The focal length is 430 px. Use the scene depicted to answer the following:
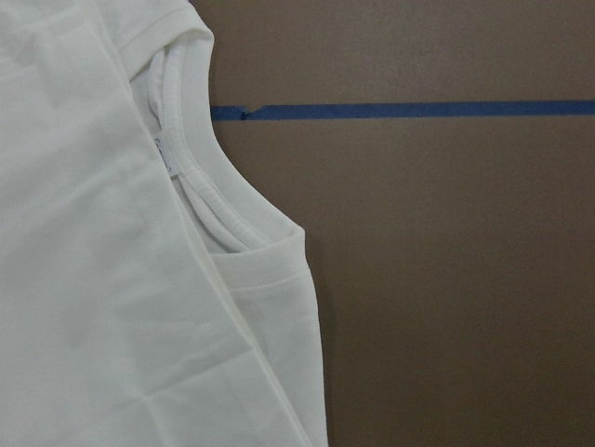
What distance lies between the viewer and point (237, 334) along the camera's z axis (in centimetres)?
23.1

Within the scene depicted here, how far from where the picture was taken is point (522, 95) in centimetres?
26.9

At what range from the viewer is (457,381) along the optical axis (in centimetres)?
23.0

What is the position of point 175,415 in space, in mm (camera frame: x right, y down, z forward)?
(-64, 100, 223)

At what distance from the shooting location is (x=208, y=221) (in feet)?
0.815

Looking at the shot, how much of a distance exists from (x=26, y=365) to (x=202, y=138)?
0.516 ft

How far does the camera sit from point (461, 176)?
0.257 meters

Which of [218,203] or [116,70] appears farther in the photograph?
[116,70]

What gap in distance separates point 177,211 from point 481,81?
204mm

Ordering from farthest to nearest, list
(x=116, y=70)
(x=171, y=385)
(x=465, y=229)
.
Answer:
(x=116, y=70)
(x=465, y=229)
(x=171, y=385)

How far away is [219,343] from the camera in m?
0.231

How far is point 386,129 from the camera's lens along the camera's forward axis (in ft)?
0.867

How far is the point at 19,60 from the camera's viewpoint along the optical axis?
0.273 metres

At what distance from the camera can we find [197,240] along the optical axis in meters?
0.244

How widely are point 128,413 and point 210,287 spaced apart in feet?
0.249

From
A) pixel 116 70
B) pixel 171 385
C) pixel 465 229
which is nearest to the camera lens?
pixel 171 385

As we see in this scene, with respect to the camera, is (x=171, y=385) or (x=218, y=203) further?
(x=218, y=203)

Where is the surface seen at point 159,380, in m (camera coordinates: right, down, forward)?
(-0.073, 0.083, 0.226)

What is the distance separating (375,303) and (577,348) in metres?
0.112

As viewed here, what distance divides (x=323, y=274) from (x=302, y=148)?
0.253 ft

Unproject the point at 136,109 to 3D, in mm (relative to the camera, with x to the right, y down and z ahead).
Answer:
(-99, -69, 263)

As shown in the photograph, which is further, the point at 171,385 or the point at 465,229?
the point at 465,229

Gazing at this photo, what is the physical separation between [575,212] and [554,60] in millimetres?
101
